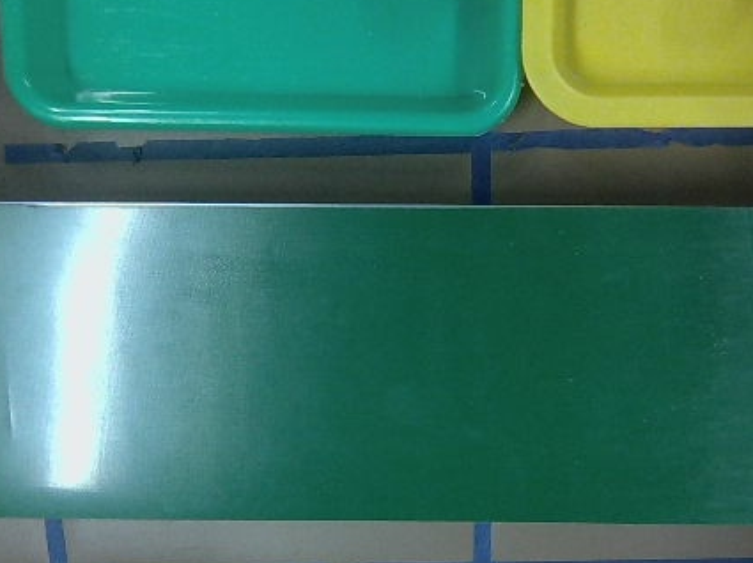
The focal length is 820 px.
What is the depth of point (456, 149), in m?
0.427
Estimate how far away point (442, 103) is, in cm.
41.3
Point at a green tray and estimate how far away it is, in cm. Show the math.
Pixel: (236, 38)
Edges: (4, 39), (518, 39)
Span in pixels = 518 - 4 = 514 px
Real span ≈ 24.9 cm
Depth = focal length × real span / span in pixels = 820 × 24.9 / 514 = 39.7 cm
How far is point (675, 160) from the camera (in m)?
0.428
